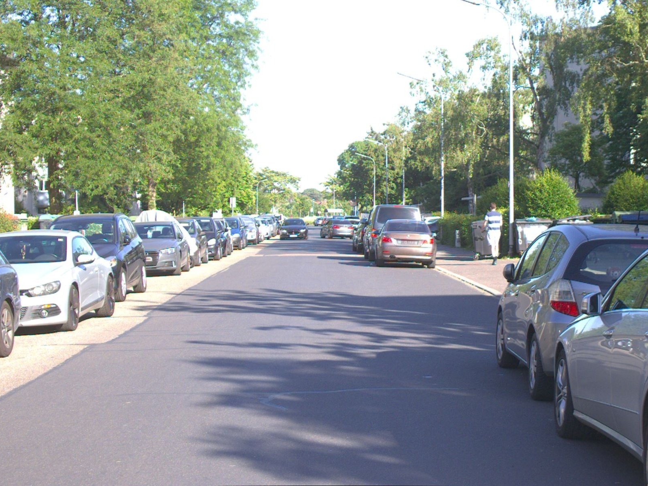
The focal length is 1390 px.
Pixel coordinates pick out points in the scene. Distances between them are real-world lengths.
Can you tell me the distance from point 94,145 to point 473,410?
50.5 m

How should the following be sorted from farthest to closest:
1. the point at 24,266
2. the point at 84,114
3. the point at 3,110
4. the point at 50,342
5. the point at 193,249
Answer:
the point at 3,110, the point at 84,114, the point at 193,249, the point at 50,342, the point at 24,266

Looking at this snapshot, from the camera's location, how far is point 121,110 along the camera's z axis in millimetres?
60960

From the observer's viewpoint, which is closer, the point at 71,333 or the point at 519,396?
the point at 519,396

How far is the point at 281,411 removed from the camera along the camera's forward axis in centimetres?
1097

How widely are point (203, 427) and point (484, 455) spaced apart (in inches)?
86.0

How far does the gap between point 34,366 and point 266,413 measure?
4518 millimetres

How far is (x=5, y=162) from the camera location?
62.1m

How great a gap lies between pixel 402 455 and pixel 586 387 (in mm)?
1303

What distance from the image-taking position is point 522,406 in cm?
1150

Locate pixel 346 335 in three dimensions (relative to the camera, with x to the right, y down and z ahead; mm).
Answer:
(291, 1188, 17931)

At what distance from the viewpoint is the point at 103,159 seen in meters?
61.8

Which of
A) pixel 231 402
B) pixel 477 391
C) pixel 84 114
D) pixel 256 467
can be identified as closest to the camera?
pixel 256 467

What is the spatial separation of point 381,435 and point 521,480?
1.71 m

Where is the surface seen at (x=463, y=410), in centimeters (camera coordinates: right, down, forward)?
(112, 134, 1113)

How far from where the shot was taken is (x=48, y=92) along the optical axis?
60829 mm

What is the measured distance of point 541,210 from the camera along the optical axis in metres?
47.1

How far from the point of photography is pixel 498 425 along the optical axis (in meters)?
10.4

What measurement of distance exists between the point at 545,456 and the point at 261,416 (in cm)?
250

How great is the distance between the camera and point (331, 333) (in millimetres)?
18202

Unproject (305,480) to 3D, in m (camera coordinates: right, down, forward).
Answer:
(-0.11, 1.38, 8.14)

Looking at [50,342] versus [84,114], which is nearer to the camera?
[50,342]

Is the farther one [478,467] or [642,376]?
[478,467]
